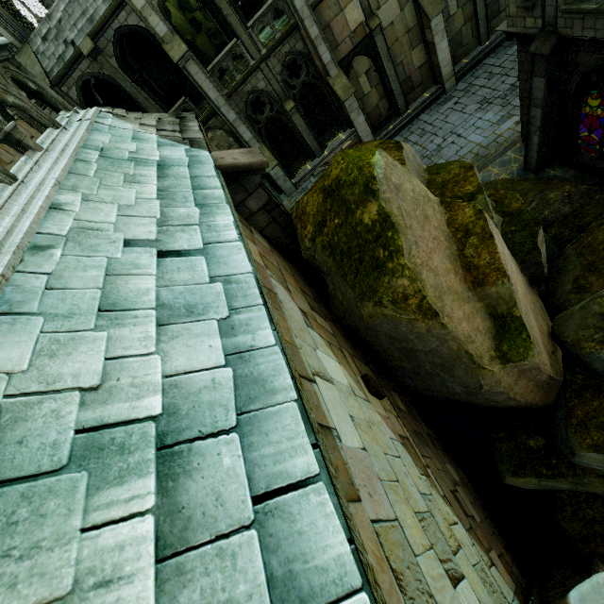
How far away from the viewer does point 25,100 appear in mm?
3955

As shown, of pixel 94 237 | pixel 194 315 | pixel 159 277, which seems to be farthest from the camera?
pixel 94 237

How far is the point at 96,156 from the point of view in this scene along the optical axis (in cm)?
386

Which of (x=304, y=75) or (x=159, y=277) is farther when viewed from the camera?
(x=304, y=75)

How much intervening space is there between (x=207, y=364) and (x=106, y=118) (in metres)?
5.37

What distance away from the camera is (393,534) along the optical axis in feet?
8.41

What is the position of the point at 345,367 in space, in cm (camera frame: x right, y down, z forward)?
(71, 106, 486)

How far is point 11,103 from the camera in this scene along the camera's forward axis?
12.3 ft

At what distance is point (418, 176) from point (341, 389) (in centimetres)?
463

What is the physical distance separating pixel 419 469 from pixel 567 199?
43.1 ft

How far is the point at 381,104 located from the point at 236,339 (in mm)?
22832

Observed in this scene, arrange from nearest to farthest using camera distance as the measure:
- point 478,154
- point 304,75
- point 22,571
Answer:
point 22,571, point 478,154, point 304,75

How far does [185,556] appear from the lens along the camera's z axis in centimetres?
123

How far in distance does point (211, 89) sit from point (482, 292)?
57.6 feet

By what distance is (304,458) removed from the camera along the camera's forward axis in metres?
1.58

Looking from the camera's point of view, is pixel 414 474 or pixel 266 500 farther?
pixel 414 474

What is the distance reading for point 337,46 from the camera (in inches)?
668

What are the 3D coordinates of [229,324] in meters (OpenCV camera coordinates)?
(-0.53, 0.16, 2.21)

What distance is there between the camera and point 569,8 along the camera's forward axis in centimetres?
872

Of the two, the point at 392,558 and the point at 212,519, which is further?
the point at 392,558

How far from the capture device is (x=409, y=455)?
15.1 feet

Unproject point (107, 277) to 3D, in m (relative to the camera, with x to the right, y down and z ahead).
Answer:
(-1.49, -0.18, 2.31)

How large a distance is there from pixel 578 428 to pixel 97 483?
6.58 metres
